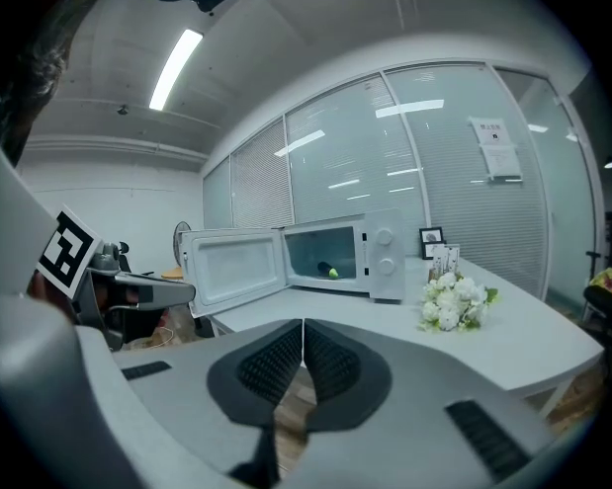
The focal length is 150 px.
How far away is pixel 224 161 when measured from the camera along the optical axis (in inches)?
78.87

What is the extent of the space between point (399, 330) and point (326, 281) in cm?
28.6

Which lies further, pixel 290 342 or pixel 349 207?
pixel 349 207

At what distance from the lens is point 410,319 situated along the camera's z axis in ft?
0.884

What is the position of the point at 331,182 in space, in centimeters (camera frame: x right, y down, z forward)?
(21.3, -51.4, 117.1)

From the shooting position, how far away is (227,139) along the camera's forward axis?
192.2 centimetres

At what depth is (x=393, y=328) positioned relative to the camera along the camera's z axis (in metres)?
0.257

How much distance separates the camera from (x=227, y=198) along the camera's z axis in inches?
78.90

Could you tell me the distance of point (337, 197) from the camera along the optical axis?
45.66 inches

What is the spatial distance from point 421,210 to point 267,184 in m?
1.464

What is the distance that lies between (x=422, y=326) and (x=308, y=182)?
1290 millimetres

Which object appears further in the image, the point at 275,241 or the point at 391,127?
the point at 391,127

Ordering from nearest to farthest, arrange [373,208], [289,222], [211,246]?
[211,246] → [373,208] → [289,222]

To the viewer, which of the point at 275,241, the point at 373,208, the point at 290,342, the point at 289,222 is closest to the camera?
the point at 290,342

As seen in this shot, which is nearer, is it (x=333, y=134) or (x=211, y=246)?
(x=211, y=246)

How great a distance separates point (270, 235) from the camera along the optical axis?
0.547 m

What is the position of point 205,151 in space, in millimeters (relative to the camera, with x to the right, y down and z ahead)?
(-2008, -1873, 2363)

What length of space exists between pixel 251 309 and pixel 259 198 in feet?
4.827

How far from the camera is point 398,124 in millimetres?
833

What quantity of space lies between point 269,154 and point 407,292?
1.767 metres

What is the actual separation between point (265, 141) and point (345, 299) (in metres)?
1.865

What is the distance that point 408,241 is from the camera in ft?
3.023

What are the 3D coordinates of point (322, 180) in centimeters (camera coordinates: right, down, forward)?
(14.4, -54.7, 121.0)
